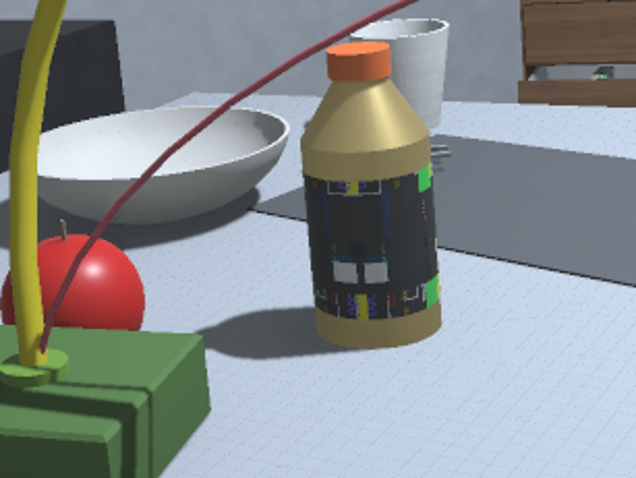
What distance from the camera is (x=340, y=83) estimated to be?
0.666 m

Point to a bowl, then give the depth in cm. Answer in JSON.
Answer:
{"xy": [139, 145], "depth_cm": 99.8}

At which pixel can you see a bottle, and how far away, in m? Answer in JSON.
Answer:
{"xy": [369, 207], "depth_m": 0.663}

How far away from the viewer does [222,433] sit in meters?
0.611

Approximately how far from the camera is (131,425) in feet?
1.793

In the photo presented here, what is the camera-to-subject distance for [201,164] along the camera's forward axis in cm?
98.4

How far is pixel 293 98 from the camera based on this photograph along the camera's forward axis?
121.5cm

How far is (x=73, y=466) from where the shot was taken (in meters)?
0.533

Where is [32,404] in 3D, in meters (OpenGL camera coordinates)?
(-0.112, -0.065, -0.557)

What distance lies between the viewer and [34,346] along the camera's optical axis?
22.88 inches

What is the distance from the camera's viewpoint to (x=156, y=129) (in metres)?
1.003
